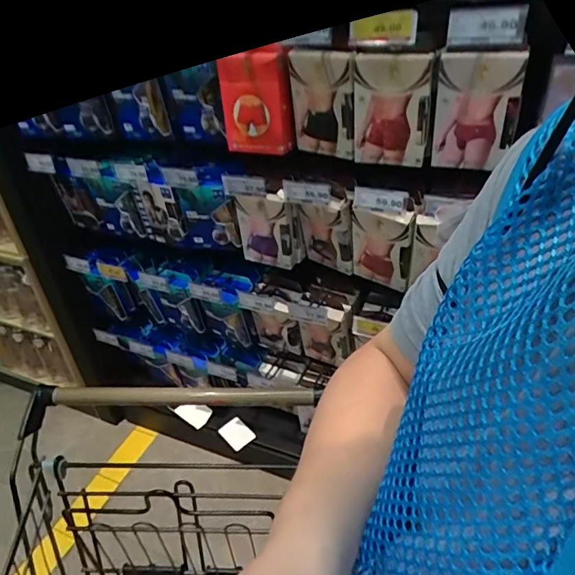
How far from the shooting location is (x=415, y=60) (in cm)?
78.1

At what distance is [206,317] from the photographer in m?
1.253

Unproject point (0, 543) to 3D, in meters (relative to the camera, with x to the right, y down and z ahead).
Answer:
(-0.765, 0.683, 1.233)

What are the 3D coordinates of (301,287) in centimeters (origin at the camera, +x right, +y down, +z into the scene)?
(3.6, 0.1, 118.4)

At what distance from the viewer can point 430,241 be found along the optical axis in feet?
2.926

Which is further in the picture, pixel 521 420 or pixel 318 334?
pixel 318 334

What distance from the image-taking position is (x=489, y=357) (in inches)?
8.98

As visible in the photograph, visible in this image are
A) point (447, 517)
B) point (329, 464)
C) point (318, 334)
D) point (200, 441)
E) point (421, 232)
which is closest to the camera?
point (447, 517)

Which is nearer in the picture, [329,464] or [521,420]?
[521,420]

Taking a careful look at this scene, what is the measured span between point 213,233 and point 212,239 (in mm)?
19

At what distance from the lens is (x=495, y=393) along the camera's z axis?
21.4 centimetres

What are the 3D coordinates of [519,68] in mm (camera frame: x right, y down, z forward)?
(371, -350, 741)

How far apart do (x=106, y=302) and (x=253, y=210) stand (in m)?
0.566

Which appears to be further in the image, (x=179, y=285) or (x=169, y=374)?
(x=169, y=374)

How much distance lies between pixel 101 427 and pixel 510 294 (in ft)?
5.164

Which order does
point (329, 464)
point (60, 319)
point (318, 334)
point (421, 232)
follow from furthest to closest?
point (60, 319)
point (318, 334)
point (421, 232)
point (329, 464)

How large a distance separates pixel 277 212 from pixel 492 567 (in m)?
0.878

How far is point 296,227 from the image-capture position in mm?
1059

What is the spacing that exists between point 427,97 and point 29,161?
846mm

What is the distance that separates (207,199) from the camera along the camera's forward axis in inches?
41.65

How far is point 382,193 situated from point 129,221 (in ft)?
2.153

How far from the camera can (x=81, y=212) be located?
1173 mm

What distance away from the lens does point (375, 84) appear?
82.2 centimetres
